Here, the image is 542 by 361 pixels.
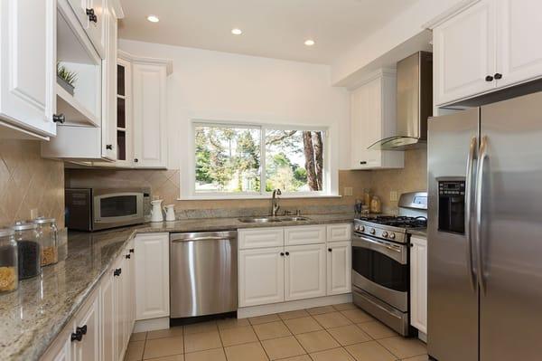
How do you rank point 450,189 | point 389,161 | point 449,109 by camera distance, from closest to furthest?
point 450,189 < point 449,109 < point 389,161

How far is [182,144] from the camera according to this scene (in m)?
3.37

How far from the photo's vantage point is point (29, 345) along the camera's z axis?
2.62ft

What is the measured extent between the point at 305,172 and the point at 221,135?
1.14 meters

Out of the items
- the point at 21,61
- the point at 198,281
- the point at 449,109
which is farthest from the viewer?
the point at 198,281

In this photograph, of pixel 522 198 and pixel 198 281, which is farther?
pixel 198 281

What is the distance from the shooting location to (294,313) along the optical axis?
10.2 feet

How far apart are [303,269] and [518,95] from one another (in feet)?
7.37

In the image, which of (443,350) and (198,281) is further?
(198,281)

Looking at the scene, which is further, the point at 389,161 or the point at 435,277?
the point at 389,161

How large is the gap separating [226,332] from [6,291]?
188 cm

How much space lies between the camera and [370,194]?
398 centimetres

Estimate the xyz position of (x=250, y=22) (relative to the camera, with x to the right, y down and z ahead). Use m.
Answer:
(-0.18, -1.43, 2.82)

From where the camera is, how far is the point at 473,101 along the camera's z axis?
7.49 ft

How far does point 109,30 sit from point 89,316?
69.1 inches

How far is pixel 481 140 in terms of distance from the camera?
179cm

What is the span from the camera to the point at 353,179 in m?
4.01

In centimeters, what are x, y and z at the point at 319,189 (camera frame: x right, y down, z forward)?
(62, 12, 401)

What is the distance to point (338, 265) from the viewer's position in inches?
129

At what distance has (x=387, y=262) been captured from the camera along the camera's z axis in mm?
2748

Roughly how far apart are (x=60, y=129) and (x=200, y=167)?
66.0 inches

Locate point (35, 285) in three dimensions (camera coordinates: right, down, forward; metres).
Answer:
(-0.95, 0.42, 1.26)

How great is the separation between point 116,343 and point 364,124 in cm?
315
